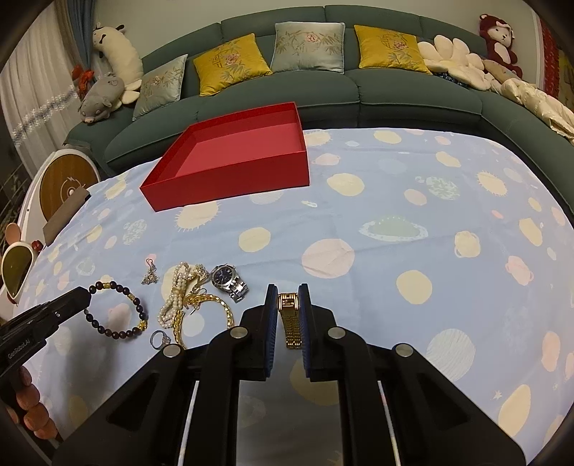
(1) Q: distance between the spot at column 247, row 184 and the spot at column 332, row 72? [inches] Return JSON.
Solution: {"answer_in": 38.9}
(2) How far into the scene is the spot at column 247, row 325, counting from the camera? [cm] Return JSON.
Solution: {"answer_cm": 8.6}
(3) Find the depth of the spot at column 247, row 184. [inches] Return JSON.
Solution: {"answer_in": 10.8}
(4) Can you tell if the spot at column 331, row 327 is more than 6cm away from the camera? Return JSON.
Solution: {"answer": true}
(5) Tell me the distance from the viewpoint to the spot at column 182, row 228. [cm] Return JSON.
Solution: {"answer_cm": 26.5}
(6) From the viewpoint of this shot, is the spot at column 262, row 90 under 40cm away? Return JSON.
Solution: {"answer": false}
